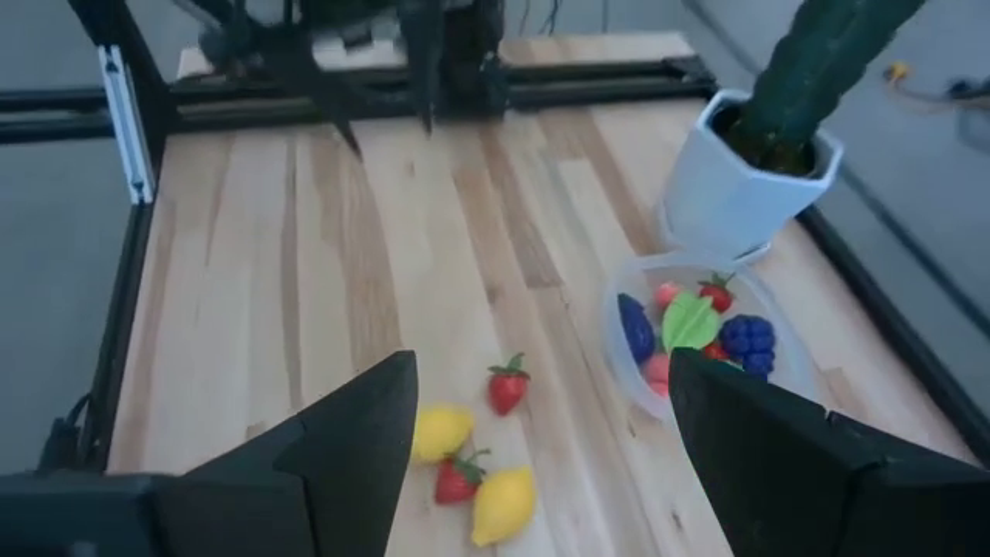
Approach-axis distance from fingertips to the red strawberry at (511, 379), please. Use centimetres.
Counting only the direction the gripper points, the red strawberry at (511, 379) is ahead of the jaw tips by 27.1 cm.
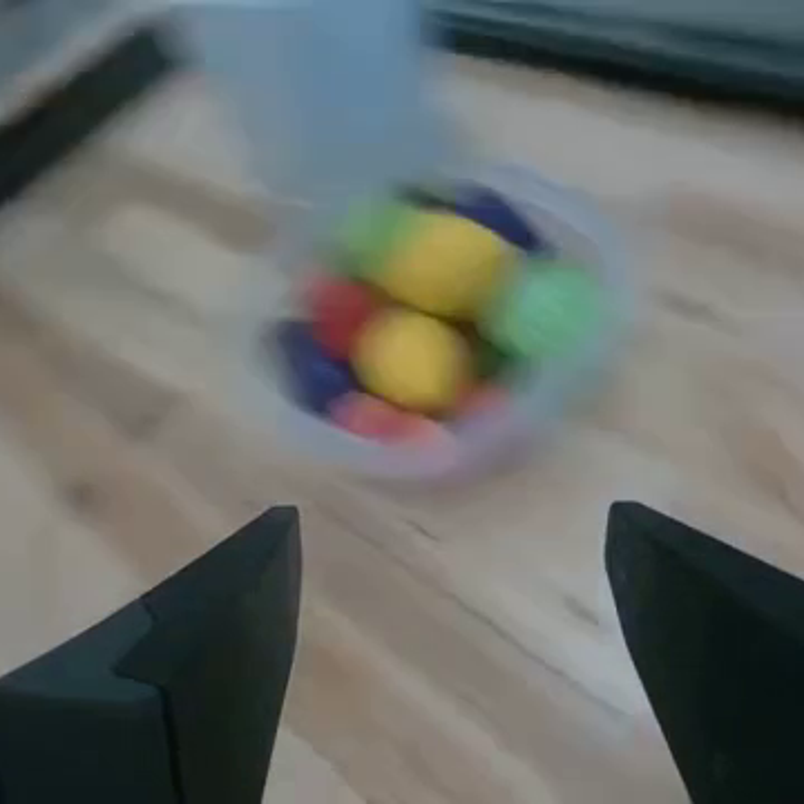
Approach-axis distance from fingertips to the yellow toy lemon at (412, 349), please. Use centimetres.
Counting only the direction the gripper points, the yellow toy lemon at (412, 349) is ahead of the jaw tips by 20.4 cm.
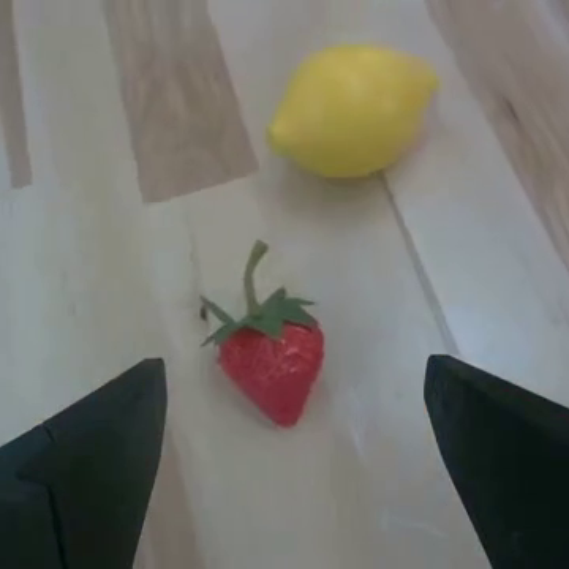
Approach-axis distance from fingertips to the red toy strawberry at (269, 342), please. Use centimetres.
Counting only the direction the gripper points, the red toy strawberry at (269, 342) is ahead of the jaw tips by 4.0 cm.
